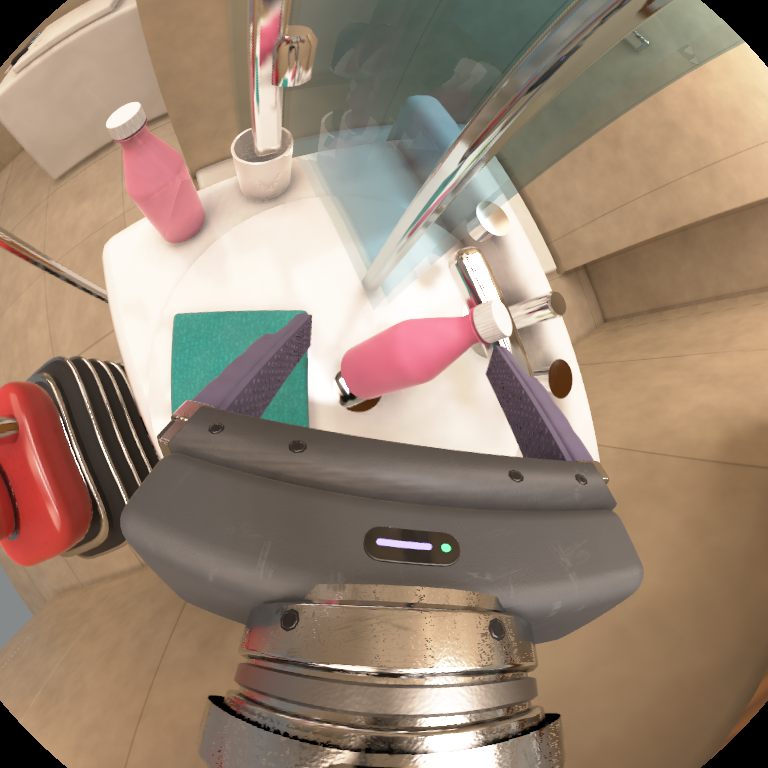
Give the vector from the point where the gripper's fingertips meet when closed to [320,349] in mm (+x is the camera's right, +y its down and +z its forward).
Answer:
(-79, -9, 103)

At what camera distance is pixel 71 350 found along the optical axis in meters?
0.848

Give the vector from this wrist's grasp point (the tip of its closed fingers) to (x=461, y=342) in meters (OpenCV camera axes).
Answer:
(0.042, -0.002, 0.001)

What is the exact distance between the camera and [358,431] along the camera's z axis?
12.55 inches

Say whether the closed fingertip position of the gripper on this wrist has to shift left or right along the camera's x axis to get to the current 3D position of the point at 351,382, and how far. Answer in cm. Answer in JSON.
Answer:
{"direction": "left", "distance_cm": 4.3}

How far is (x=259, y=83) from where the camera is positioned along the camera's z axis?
0.139 meters

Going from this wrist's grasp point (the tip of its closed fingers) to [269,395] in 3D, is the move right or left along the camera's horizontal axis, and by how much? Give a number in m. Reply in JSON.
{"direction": "left", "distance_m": 0.070}

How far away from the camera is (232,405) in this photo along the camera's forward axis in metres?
0.103

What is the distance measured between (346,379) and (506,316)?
15.5cm

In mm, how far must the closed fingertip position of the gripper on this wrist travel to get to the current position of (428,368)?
33

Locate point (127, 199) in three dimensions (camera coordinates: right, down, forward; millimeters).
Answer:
(-1297, -933, 910)

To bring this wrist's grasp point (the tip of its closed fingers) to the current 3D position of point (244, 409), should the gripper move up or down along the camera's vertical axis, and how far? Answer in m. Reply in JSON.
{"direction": "down", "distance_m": 0.038}

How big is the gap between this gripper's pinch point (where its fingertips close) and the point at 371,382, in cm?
6.6

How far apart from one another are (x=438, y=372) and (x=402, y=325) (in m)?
0.047

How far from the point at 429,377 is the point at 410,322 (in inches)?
1.82

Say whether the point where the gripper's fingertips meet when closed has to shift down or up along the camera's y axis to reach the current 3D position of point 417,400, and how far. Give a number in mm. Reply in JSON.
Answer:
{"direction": "down", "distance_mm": 46}

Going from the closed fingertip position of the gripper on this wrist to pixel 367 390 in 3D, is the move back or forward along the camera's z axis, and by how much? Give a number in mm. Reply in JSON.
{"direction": "forward", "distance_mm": 68}

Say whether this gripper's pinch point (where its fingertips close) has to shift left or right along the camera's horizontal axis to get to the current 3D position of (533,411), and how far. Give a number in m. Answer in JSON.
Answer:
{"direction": "right", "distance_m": 0.059}

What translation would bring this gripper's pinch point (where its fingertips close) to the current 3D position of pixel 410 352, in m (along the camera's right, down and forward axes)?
(0.007, 0.004, 0.017)

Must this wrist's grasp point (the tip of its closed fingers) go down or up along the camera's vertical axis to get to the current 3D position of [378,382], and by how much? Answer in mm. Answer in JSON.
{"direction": "down", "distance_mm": 26}
